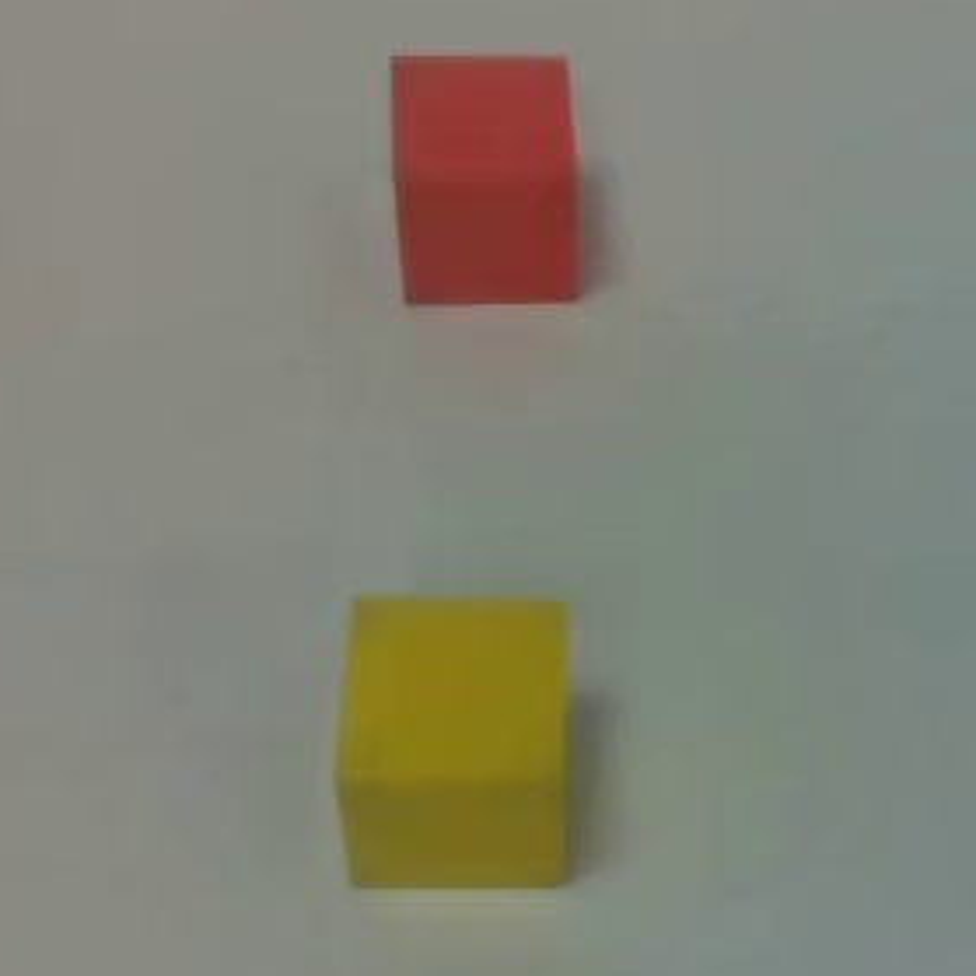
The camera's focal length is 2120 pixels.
Width-wise, the yellow cube seen at [453, 694] comes in at 4cm.
Width-wise, the red block seen at [484, 124] comes in at 4cm.
The red block seen at [484, 124] and the yellow cube seen at [453, 694] sit about 16cm from each other.
